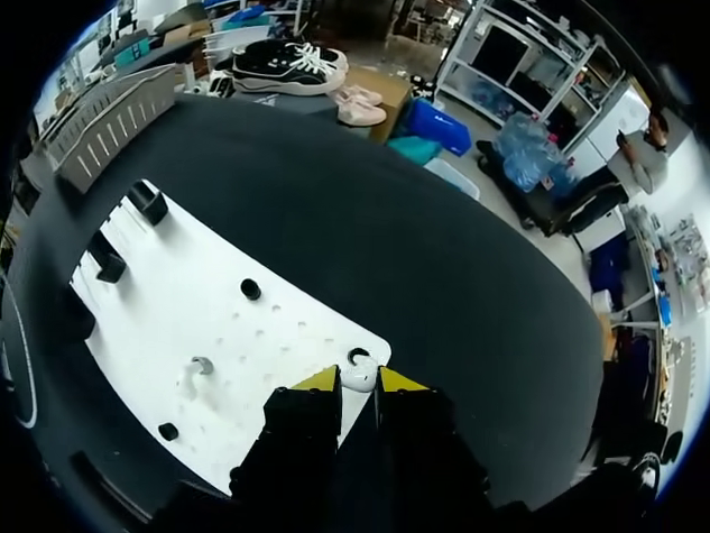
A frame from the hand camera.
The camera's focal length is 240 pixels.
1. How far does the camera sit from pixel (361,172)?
Around 218 mm.
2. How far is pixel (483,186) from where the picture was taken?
Around 1506 mm.
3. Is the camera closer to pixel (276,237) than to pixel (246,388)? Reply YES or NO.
NO.
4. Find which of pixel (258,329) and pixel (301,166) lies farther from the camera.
Pixel (301,166).
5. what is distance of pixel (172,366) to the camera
Around 113 mm.
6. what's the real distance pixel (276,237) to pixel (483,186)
Around 1772 mm.
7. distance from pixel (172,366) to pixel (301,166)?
Around 200 mm.
